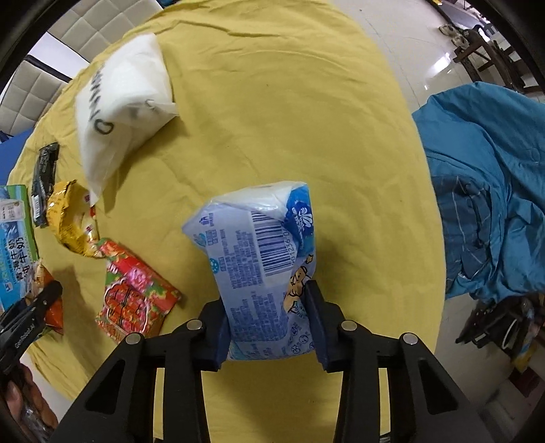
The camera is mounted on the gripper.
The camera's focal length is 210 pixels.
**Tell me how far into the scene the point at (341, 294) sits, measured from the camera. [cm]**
13.1cm.

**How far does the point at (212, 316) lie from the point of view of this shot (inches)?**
3.4in.

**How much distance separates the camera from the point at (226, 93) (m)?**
0.134m.

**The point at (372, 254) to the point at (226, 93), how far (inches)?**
6.2in.

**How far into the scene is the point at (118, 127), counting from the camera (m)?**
0.117m.

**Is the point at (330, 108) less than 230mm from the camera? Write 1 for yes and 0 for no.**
1

